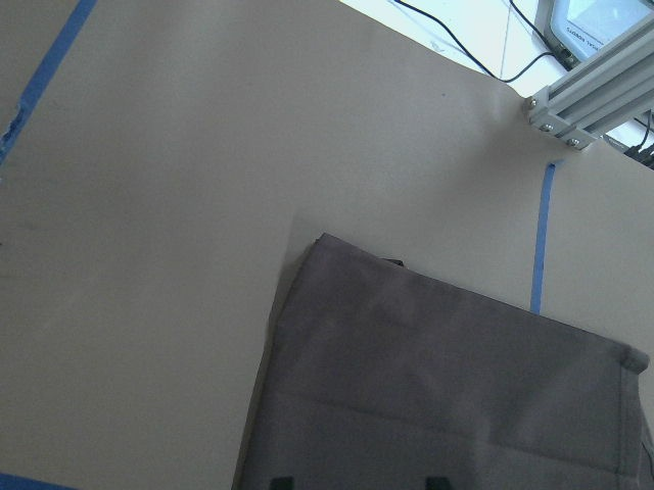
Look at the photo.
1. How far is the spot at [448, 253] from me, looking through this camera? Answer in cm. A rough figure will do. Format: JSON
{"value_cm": 38}
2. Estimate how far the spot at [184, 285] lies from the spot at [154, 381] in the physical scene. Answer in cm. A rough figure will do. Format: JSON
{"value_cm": 6}
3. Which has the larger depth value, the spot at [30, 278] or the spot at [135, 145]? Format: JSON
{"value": "spot at [135, 145]"}
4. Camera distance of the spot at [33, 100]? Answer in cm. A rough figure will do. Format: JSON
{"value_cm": 29}
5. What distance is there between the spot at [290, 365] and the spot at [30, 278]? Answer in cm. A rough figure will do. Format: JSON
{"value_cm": 16}
